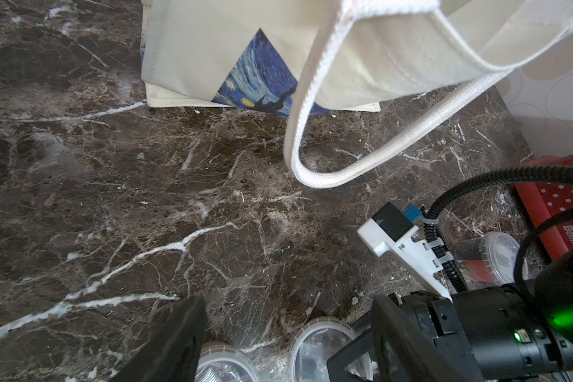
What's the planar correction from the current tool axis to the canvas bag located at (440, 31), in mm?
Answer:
56 millimeters right, 96 millimeters up
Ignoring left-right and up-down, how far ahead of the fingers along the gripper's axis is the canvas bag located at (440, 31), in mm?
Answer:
around 34 millimeters
